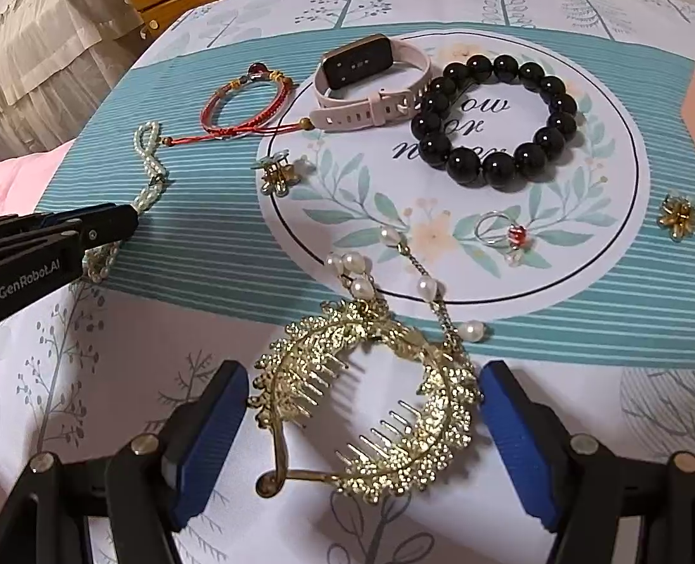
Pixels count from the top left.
Operator: Depth estimate for the surface at column 108, row 466, please. Answer in cm. Tell me briefly.
Robot: Roughly 6.6 cm from the viewpoint.
Operator: What's the distance to the surface at column 238, row 245 from the camera position in cm? Tell me briefly.
Robot: 17.1 cm from the camera.
Operator: What's the range from the camera to the surface at column 516, row 476 in cm? Tell me briefly.
Robot: Maybe 8.2 cm.
Operator: Quick one: the surface at column 153, row 456 or the surface at column 235, row 379, which is farther out from the camera? Answer in a sentence.
Robot: I think the surface at column 235, row 379.
Operator: Depth-wise, which is further back, the surface at column 177, row 1 or the surface at column 342, row 410? Answer in a sentence.
Robot: I'd go with the surface at column 177, row 1.
